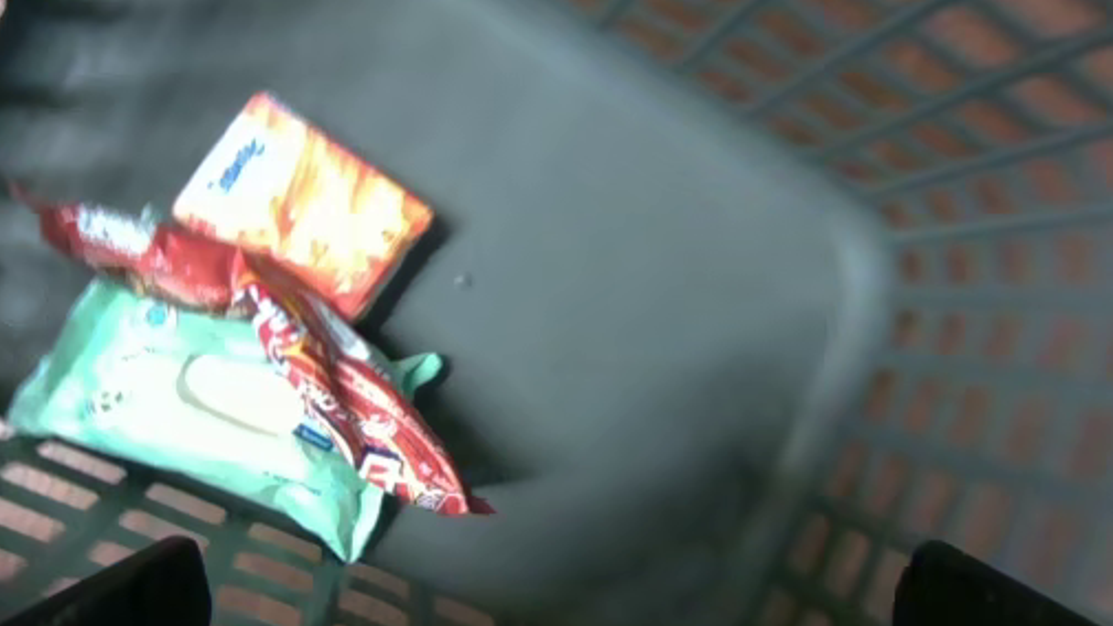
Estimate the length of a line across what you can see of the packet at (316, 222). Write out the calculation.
Actual size ~ 7.4 cm
Edges: (212, 150), (391, 275)
Apparent size = sqrt((391 - 212)**2 + (275 - 150)**2) = 218 px
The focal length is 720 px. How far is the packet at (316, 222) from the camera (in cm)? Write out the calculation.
Distance from the camera = focal length * actual size / apparent size = 720 * 7.4 / 218 = 24.4 cm
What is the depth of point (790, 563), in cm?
31.0
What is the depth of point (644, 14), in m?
0.27
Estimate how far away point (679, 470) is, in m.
0.31
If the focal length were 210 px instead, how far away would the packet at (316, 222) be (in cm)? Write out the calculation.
Distance from the camera = focal length * actual size / apparent size = 210 * 7.4 / 218 = 7.1 cm
